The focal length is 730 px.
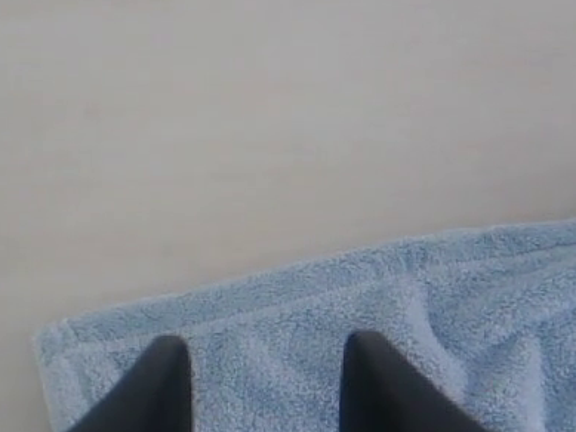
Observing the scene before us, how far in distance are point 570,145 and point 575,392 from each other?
0.156 metres

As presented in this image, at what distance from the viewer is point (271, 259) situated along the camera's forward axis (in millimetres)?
406

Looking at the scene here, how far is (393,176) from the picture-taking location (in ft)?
1.427

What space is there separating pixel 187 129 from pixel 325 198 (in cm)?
10.4

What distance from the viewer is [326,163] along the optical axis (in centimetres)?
44.4

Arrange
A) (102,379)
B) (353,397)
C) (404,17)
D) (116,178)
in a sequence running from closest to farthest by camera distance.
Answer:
(353,397)
(102,379)
(116,178)
(404,17)

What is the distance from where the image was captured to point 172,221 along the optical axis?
0.425 meters

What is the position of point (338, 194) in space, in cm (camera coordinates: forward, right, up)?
(42.9, 3.0, 1.3)

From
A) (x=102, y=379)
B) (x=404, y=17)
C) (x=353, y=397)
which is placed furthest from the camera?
(x=404, y=17)

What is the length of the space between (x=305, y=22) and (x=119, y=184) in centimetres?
17.9

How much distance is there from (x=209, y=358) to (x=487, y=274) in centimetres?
15.4

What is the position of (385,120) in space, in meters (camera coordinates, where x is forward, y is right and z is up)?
(0.460, 0.061, 0.060)

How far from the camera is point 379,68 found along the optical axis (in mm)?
486

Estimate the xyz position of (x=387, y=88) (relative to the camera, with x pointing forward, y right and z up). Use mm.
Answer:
(476, 64, 83)

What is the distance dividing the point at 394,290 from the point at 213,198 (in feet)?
0.395

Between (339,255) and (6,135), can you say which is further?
(6,135)

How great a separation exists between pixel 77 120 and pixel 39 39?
3.49 inches

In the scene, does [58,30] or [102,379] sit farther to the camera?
[58,30]

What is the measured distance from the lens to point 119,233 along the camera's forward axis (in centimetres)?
42.2

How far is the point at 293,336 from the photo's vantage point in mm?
379

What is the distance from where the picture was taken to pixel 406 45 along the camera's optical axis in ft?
1.631

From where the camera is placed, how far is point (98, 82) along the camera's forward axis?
19.42 inches

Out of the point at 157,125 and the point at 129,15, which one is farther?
the point at 129,15
